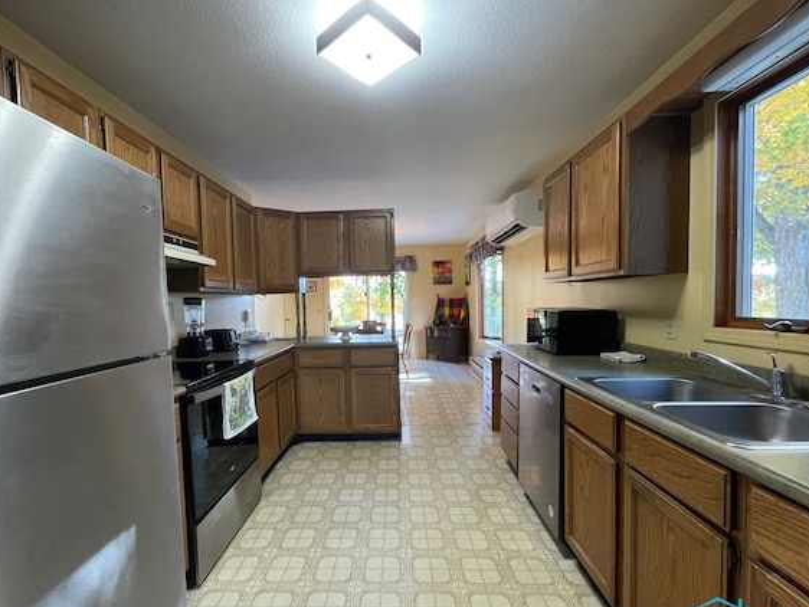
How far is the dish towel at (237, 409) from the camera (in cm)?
206.8
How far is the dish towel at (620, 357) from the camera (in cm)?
209.1
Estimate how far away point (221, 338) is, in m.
2.854
